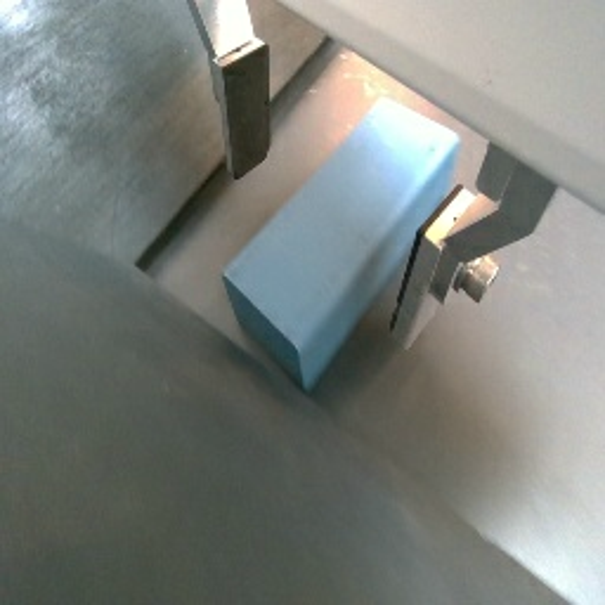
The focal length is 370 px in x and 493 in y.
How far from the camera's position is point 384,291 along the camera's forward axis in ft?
0.507

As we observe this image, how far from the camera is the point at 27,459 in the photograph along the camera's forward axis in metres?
0.061

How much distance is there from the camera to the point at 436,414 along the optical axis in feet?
0.424

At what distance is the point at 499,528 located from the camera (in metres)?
0.112

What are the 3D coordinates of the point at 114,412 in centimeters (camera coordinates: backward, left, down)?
(-8.0, 3.9, 1.8)

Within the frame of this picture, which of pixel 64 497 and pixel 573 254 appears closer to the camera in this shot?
pixel 64 497

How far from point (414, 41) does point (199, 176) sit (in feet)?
0.459

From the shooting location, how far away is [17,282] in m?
0.108

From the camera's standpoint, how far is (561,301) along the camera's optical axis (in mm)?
143

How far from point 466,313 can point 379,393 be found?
0.146ft

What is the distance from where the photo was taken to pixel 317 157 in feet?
0.653

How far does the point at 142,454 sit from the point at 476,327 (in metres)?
0.123

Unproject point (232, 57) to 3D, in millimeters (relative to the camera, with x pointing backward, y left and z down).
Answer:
(-130, 22, -66)

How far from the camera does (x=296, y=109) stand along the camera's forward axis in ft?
0.724

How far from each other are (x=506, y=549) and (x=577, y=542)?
0.020 metres

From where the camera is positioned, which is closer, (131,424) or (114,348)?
(131,424)

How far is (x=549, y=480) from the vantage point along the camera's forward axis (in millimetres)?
116

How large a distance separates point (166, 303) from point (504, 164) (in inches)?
4.76

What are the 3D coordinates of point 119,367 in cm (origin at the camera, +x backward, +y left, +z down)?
(-9.5, 4.6, 1.2)

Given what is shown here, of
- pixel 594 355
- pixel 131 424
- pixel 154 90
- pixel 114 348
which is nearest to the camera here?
pixel 131 424

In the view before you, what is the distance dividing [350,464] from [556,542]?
0.064m

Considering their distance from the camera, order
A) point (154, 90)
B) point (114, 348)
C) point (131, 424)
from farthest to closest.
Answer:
1. point (154, 90)
2. point (114, 348)
3. point (131, 424)

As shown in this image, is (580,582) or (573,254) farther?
(573,254)
